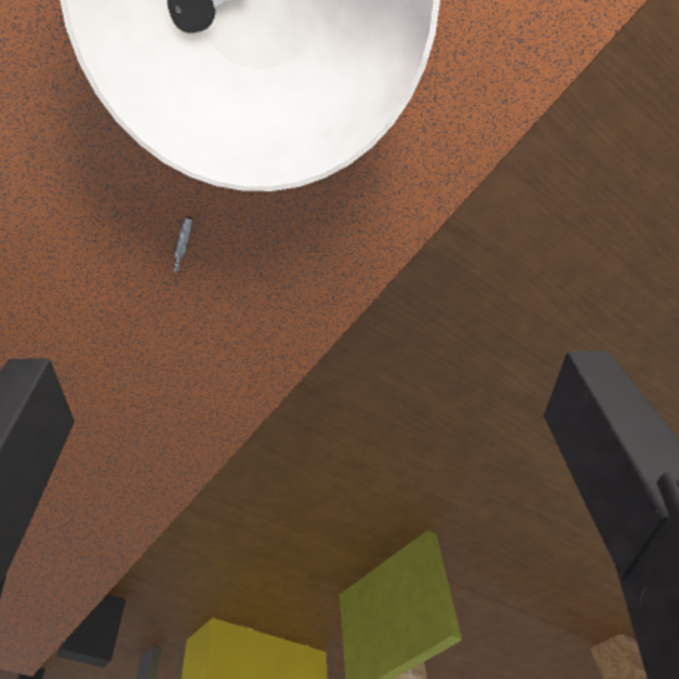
Gripper pointing at the key with under 30mm of offset from its axis? Return a boolean.
Answer: false
The plug, relative to the gripper: left side or right side?
Answer: Pretty sure it's left.
How far is it, along the gripper's heading, from the fingertips to the plug?
Answer: 265mm along the approach axis.
Q: how far are the fingertips from the bowl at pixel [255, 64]?
Answer: 276mm away.
How far is the spot at pixel [550, 74] from my fingertips?
Answer: Estimated at 321mm.
Compute the distance along the gripper's forward axis from the finger tips to the key.
Answer: Approx. 268mm.
